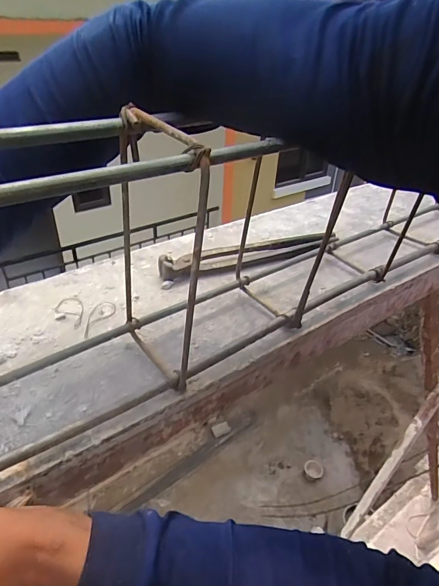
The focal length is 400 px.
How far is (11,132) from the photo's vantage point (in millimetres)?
210

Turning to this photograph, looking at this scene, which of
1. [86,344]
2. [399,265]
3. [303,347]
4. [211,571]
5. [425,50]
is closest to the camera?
[425,50]

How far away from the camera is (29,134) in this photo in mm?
214

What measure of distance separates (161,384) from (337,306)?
0.219 meters

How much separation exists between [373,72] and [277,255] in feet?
0.970

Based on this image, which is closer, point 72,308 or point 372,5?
point 372,5

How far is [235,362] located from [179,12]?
0.865 ft

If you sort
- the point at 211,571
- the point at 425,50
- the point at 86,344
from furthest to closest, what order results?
the point at 86,344 → the point at 211,571 → the point at 425,50

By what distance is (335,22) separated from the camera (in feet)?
0.772

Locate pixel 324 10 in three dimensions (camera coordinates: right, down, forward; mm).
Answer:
(63, -170, 241)

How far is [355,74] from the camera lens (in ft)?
0.721

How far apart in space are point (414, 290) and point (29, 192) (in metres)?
0.467

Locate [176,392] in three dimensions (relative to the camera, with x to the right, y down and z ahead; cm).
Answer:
(-3.5, 8.0, 32.0)

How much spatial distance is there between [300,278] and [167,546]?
0.316 metres

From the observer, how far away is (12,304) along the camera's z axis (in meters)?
0.412

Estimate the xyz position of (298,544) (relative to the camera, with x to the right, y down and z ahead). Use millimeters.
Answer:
(57, 181, 287)

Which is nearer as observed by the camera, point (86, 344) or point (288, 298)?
point (86, 344)

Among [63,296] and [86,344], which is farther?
[63,296]

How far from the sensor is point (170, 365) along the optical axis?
354 millimetres

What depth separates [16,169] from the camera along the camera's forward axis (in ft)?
0.823

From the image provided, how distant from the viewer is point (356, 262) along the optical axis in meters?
0.508

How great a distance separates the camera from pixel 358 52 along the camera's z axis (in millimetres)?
219

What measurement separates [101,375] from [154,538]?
0.136 metres
